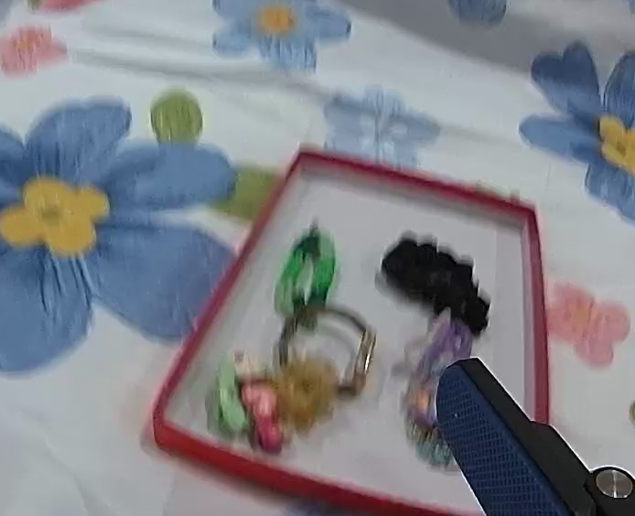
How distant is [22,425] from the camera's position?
254 mm

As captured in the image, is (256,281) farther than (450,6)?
No

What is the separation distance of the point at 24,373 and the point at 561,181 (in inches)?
19.20

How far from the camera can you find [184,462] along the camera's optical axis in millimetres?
271

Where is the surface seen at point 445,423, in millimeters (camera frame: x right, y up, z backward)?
(28, -34, -114)

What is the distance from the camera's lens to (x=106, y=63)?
505 mm

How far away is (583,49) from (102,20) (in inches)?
21.58

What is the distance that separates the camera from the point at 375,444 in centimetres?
30.6

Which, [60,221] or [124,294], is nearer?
[124,294]

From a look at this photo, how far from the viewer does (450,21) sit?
56.8cm

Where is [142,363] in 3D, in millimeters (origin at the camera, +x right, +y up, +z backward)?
(-97, -61, -307)

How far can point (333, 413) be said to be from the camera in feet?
1.04

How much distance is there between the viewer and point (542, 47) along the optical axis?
1.903 feet

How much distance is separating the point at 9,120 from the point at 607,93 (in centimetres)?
65.7

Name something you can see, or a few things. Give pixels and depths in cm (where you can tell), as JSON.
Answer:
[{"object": "watch", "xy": [333, 347]}, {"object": "red-rimmed tray", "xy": [536, 296], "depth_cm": 38.4}, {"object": "black scrunchie", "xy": [434, 283], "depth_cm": 38.6}, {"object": "green clip", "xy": [306, 264], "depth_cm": 39.3}]

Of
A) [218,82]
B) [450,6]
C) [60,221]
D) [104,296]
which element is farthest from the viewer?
[450,6]

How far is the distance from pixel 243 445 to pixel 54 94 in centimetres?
36.6

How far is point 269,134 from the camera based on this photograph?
49.8cm
